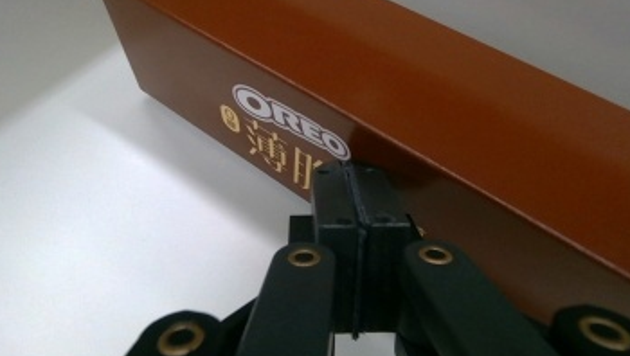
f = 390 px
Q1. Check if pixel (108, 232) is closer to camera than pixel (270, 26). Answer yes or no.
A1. No

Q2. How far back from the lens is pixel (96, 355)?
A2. 11.9 centimeters

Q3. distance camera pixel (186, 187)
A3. 14.9 centimeters

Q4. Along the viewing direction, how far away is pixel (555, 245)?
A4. 8.1 centimeters

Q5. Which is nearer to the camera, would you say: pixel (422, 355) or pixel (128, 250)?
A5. Pixel (422, 355)

